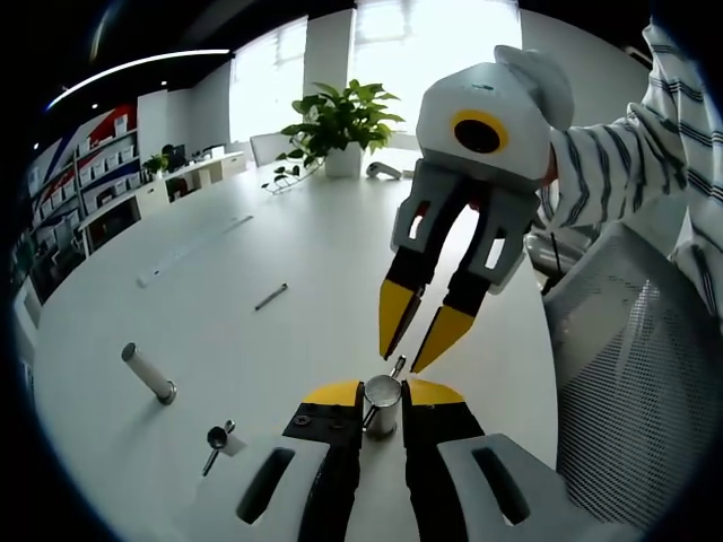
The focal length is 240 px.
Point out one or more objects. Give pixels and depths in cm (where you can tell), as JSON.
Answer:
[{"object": "metal pin", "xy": [382, 407], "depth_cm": 11.0}, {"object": "leafy plant", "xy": [346, 114], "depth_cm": 62.8}, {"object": "cotter pin", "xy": [399, 363]}, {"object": "pot", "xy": [343, 163], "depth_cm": 74.3}]

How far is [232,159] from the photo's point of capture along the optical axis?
2.331 metres

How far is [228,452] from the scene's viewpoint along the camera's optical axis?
8.1 cm

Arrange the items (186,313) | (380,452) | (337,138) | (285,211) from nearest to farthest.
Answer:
(380,452) → (186,313) → (285,211) → (337,138)

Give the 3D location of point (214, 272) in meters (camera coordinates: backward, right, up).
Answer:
(-0.296, -0.243, 0.006)

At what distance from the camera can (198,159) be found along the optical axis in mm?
2345

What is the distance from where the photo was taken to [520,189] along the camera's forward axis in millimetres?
118

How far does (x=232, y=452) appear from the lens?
8.3 cm

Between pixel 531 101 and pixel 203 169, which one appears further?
pixel 203 169

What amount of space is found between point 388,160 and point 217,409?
1193 millimetres

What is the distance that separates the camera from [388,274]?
14.3cm

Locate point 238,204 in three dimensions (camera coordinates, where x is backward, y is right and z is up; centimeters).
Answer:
(-54.9, -37.6, 19.4)

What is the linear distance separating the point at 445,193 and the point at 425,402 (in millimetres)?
116

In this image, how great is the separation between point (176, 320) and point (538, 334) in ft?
1.424

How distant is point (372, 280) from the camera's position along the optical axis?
0.298 m

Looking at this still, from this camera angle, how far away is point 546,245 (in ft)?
3.492

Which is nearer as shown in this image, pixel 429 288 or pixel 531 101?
pixel 531 101

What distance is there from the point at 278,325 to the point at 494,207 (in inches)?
8.63
